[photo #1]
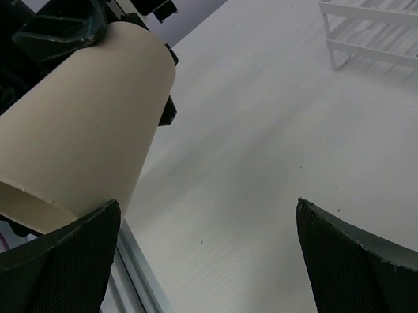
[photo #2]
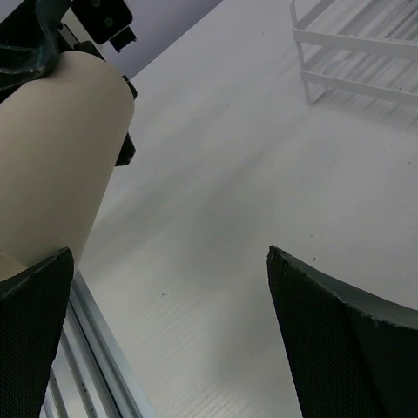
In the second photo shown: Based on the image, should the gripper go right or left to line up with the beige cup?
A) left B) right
A) left
